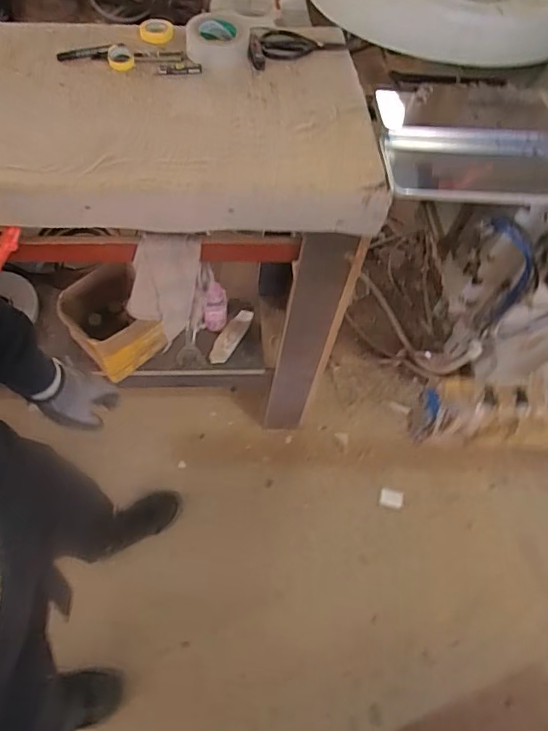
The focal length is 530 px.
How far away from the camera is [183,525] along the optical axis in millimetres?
1512

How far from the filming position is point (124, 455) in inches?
60.84

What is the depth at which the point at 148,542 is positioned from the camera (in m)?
1.482

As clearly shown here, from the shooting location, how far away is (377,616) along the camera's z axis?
145.9 cm

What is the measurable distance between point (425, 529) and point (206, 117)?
4.071 feet

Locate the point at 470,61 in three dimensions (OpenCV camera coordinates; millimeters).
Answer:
(402, -622, 1035)

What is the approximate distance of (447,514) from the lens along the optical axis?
158.6 centimetres

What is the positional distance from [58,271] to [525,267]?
112.8 cm

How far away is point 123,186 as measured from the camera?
2.527 feet

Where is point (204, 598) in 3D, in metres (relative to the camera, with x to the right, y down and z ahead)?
(-0.185, 0.589, 1.439)

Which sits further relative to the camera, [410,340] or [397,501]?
[410,340]

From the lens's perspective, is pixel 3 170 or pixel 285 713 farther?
pixel 285 713

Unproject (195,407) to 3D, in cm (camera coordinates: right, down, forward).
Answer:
(-24.4, 12.2, 163.1)

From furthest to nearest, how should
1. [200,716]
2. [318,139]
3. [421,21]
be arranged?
1. [200,716]
2. [421,21]
3. [318,139]

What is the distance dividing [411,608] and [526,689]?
28.5 cm

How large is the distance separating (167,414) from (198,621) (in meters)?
0.545

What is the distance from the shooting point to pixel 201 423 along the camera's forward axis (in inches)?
63.49

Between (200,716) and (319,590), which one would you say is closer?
(200,716)

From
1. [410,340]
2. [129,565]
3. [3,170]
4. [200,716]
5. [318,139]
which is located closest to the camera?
[3,170]

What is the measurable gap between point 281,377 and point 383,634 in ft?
2.258

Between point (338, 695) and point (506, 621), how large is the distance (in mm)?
482

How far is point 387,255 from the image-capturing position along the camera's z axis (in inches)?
76.97

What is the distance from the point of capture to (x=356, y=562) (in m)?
1.511
